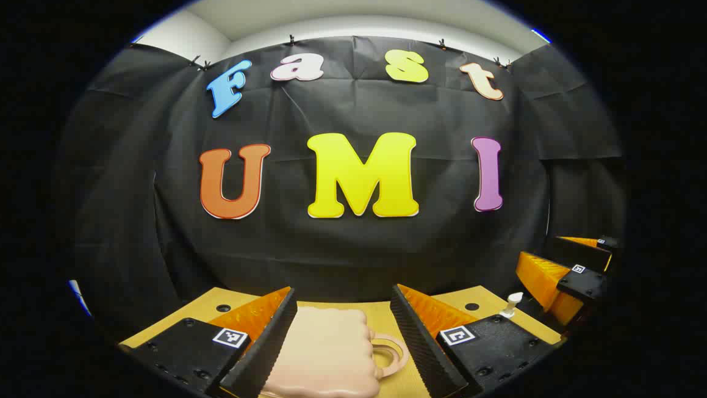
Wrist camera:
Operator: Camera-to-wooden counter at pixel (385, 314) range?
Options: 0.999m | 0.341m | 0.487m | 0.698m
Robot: 0.487m
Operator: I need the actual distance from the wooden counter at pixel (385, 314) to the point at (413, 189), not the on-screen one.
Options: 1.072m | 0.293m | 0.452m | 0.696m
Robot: 0.452m
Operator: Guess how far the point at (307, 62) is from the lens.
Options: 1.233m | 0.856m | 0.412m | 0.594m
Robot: 0.594m
